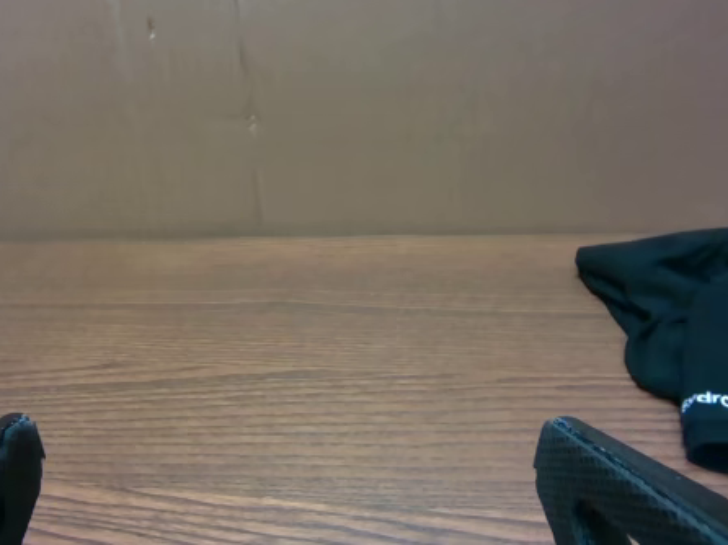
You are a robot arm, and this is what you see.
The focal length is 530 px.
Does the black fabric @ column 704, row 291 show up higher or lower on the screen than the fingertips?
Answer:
higher
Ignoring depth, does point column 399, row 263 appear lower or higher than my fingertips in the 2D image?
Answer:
higher
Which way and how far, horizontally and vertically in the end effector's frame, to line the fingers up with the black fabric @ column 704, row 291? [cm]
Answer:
right 31.9, down 12.6
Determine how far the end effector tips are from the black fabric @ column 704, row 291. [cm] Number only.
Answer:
44.6
